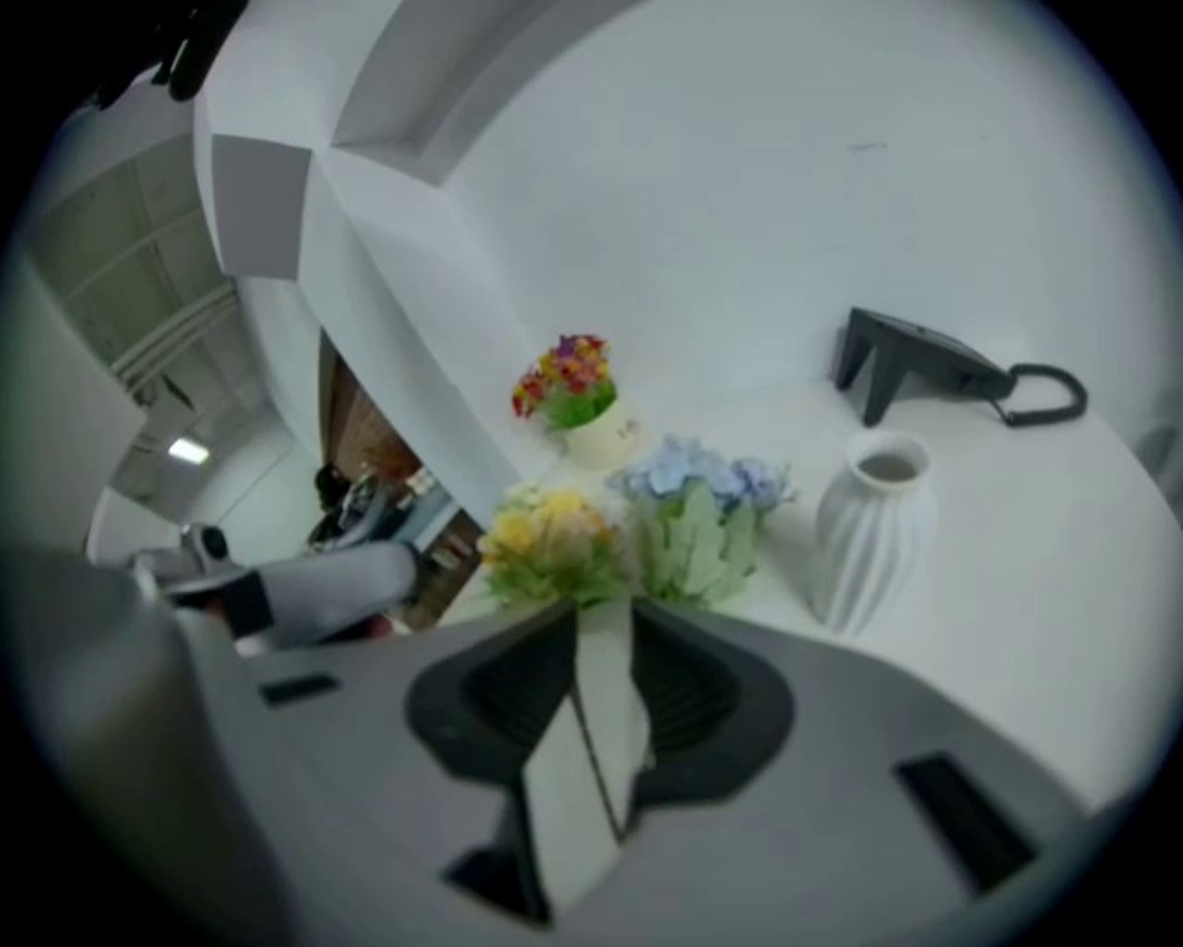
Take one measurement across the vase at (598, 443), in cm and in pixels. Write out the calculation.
Real span ≈ 11.2 cm
Opposite edges: (573, 459), (634, 422)
Span in the image = √((634 - 573)² + (459 - 422)²) = 71 px
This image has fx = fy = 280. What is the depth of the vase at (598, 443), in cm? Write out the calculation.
Distance from the camera = focal length · real span / span in the image = 280 · 11.2 / 71 = 44.2 cm
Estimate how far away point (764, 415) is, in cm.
33.2
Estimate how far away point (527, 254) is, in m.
0.389
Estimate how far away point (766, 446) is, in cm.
29.1
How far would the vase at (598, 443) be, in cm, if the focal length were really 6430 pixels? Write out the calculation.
Distance from the camera = focal length · real span / span in the image = 6430 · 11.2 / 71 = 1014.3 cm
